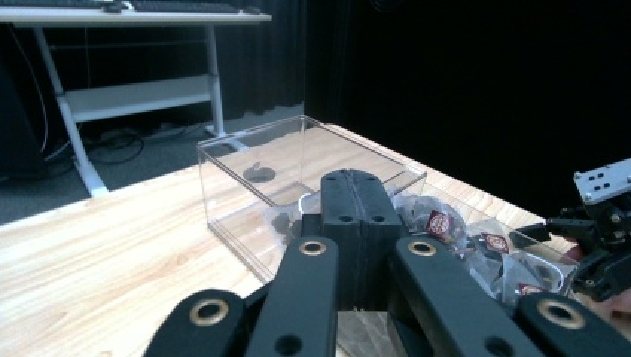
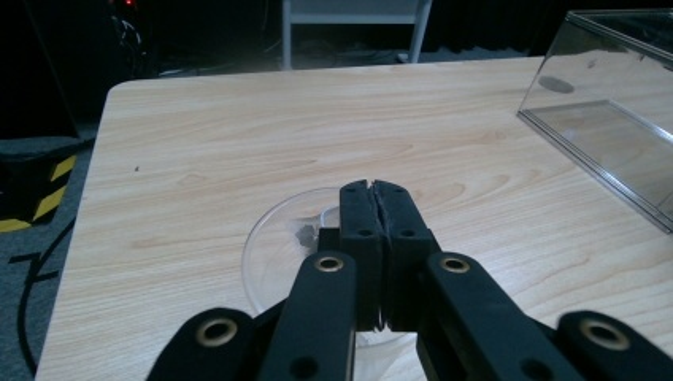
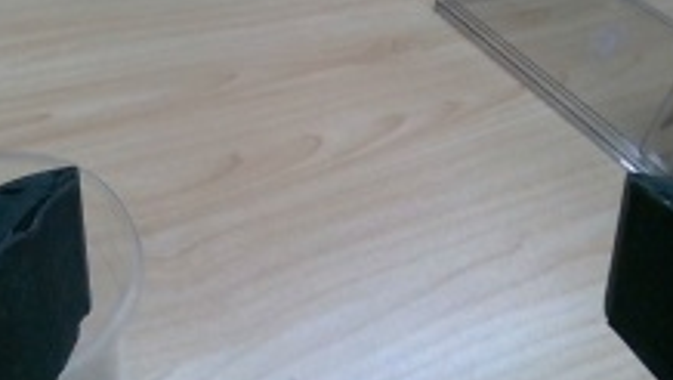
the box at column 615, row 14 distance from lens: 0.33 m.
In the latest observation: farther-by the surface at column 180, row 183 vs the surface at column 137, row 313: 0.05 m.
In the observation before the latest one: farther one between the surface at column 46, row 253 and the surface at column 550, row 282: The surface at column 46, row 253.
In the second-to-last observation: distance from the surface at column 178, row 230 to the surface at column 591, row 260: 0.30 m.
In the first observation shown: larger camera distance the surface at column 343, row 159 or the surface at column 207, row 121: The surface at column 207, row 121.
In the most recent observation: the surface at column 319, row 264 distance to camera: 0.27 m.
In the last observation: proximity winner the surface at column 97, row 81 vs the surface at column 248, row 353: The surface at column 248, row 353.
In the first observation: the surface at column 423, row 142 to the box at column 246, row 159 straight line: 1.00 m.
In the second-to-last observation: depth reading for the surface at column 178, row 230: 0.24 m.
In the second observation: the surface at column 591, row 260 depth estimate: 0.25 m.
